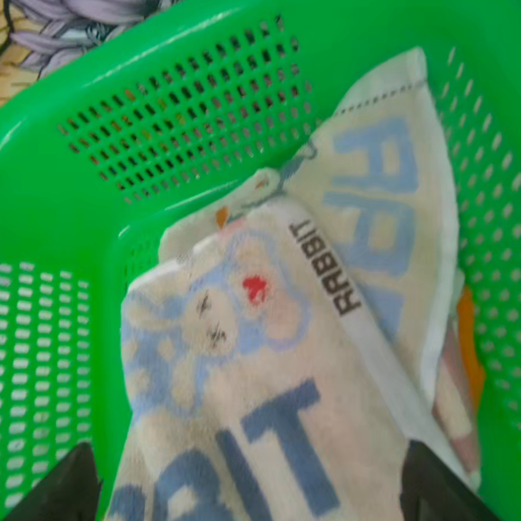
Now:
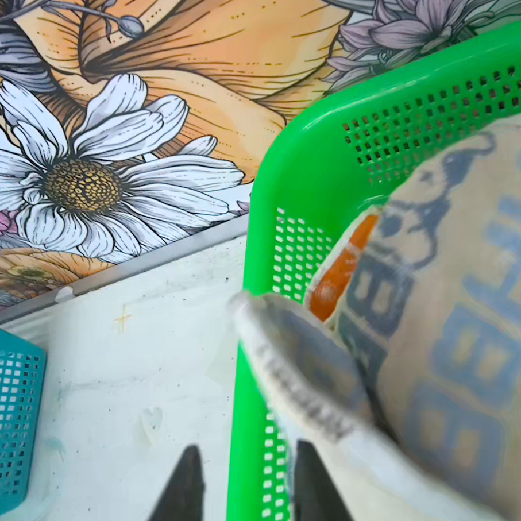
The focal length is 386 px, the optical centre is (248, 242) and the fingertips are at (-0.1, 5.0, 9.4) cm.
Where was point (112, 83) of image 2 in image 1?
out of view
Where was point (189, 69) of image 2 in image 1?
out of view
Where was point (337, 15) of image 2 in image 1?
out of view
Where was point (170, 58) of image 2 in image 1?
out of view
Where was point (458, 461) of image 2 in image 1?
out of view
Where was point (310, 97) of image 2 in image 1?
[11, 92]
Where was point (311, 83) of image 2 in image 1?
[4, 72]
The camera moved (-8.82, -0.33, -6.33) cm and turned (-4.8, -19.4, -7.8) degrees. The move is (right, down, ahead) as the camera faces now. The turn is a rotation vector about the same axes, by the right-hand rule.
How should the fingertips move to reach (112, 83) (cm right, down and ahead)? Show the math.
Match in image 1: out of view, so can't triangulate
Estimated depth: about 28.2 cm
Right of the camera: about -9.9 cm
Down from the camera: about -10.9 cm
From the fingertips = (right, down, depth) - fingertips = (-9.9, -10.9, 28.2) - (-0.1, 5.0, 9.4) = (-9.8, -15.9, 18.8) cm
Between the fingers? no
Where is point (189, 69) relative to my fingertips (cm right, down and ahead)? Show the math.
Match in image 1: out of view, so can't triangulate
Estimated depth: about 27.3 cm
Right of the camera: about -4.2 cm
Down from the camera: about -11.5 cm
From the fingertips = (right, down, depth) - fingertips = (-4.2, -11.5, 27.3) - (-0.1, 5.0, 9.4) = (-4.1, -16.5, 17.9) cm
Between the fingers? no
